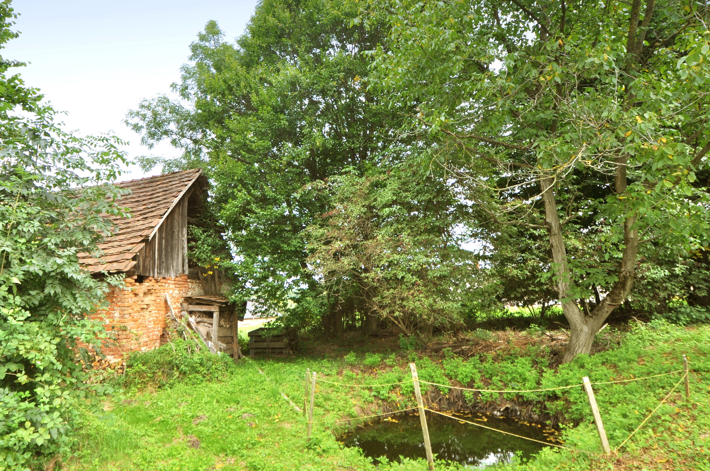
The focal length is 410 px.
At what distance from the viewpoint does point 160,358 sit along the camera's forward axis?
9.76 m

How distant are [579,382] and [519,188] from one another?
5789 millimetres

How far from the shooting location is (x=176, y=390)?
919 centimetres

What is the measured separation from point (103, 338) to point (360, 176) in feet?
34.5

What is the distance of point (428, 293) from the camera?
11.4m

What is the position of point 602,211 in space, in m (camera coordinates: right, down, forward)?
(5.57, -0.62, 10.14)

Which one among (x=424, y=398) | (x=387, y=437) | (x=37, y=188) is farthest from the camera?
(x=424, y=398)

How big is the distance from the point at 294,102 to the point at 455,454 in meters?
11.1

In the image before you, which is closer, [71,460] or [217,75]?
[71,460]

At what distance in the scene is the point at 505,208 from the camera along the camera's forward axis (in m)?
8.65

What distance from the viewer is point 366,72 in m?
14.0

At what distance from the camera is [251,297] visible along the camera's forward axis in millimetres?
12813

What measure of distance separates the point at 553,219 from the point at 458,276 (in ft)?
8.69

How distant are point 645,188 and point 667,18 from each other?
17.5 feet

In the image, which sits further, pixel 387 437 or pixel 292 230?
pixel 292 230

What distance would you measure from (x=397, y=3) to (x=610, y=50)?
454 centimetres

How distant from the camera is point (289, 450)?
7208 millimetres

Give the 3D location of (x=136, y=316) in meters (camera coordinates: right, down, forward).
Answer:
(-5.82, 2.13, 10.25)

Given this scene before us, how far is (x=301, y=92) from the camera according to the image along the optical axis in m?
13.8

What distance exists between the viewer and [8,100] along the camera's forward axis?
7274 millimetres

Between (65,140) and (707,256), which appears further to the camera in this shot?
(707,256)

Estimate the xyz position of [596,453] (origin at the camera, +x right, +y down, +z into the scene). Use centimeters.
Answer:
(349, 318, 680)

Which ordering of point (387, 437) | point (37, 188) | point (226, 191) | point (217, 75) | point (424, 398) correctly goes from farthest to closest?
point (217, 75) → point (226, 191) → point (424, 398) → point (387, 437) → point (37, 188)
